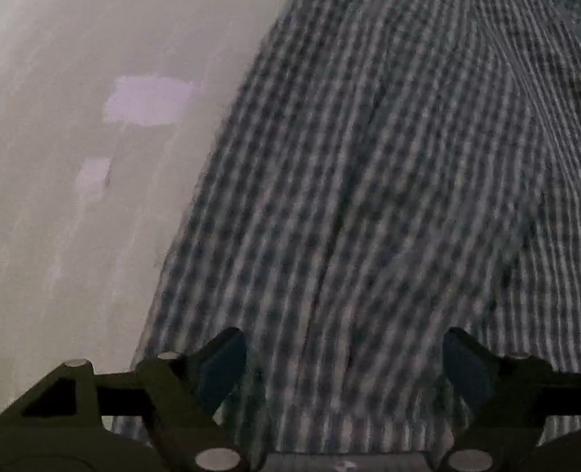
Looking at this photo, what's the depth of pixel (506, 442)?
2 inches.

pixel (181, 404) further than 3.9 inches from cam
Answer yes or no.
No.

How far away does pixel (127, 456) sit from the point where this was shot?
2 inches.

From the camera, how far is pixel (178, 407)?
3 inches.

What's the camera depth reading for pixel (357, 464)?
2 inches.

